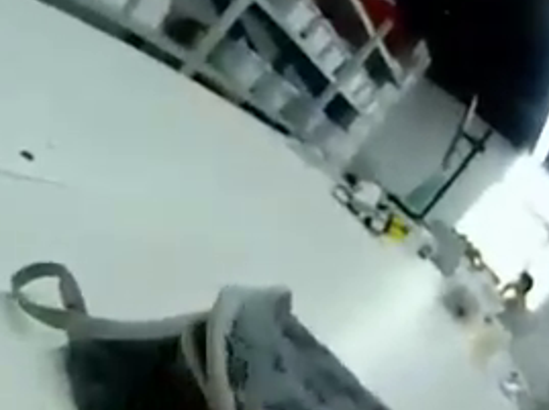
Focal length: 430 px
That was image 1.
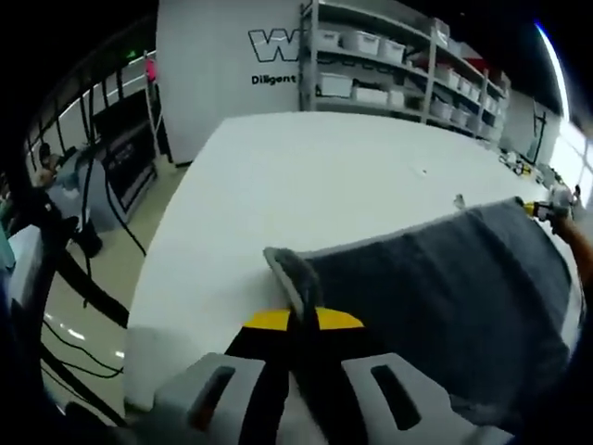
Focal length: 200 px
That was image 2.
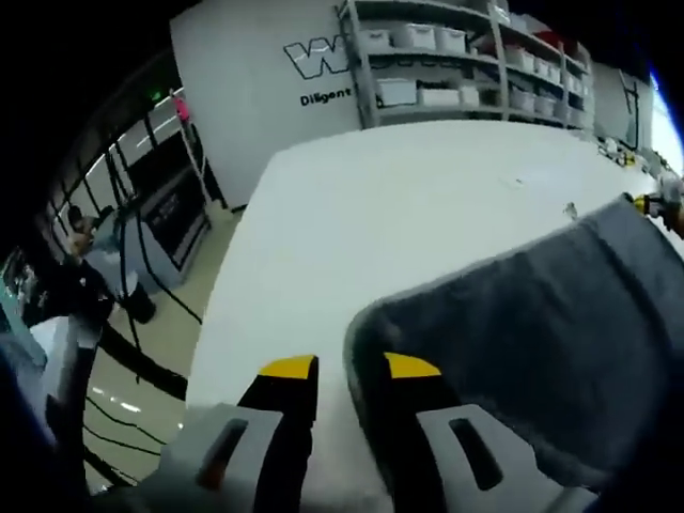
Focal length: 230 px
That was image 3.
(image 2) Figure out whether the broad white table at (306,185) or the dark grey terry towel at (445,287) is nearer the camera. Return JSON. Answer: {"value": "dark grey terry towel"}
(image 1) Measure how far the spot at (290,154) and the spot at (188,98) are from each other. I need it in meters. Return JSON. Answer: {"value_m": 0.48}
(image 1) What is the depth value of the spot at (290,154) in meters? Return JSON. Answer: {"value_m": 1.25}
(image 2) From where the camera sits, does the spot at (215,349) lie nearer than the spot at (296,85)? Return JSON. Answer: {"value": true}
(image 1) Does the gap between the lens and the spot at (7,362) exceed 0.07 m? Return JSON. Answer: {"value": true}
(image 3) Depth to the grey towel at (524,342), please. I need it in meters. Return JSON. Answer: {"value_m": 0.12}
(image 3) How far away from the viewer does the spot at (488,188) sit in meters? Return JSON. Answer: {"value_m": 0.29}
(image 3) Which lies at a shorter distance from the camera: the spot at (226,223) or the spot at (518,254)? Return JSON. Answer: {"value": "spot at (518,254)"}
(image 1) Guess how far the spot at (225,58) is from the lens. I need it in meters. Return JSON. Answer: {"value_m": 2.99}
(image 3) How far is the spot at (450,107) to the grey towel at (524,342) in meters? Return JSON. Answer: {"value_m": 2.33}
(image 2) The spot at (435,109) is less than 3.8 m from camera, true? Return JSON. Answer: {"value": true}
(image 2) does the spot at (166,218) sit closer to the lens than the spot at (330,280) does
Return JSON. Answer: {"value": false}
